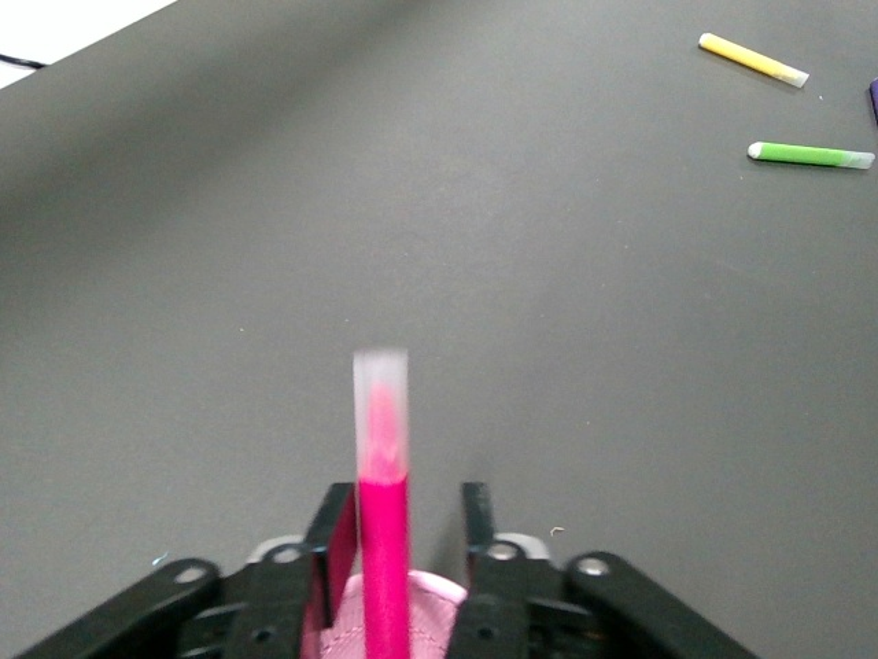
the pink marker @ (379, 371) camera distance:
31.2 cm.
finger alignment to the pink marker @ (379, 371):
Left by 2.7 cm / up by 2.8 cm.
